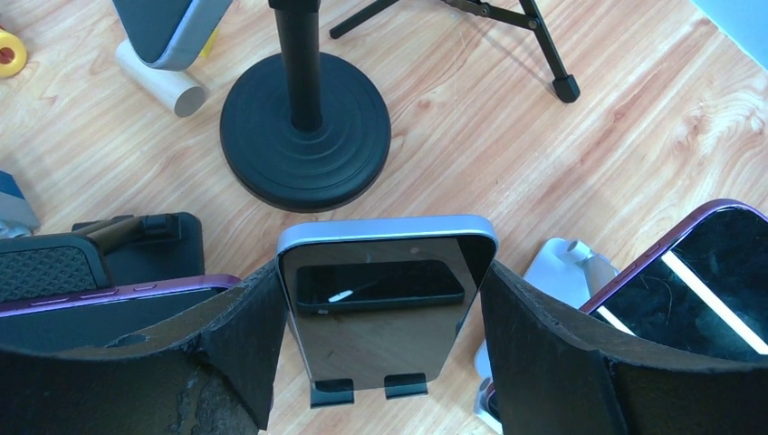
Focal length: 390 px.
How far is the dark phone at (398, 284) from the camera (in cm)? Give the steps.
Physical size ≈ 5.5 cm
Edge pixels: (297, 291), (458, 280)
Size in pixels = √((458 − 297)² + (291 − 280)²) = 161 px
Depth = focal length × physical size / size in pixels = 390 × 5.5 / 161 = 13.3 cm
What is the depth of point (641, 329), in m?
0.167
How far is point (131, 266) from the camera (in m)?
0.231
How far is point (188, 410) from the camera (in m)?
0.071
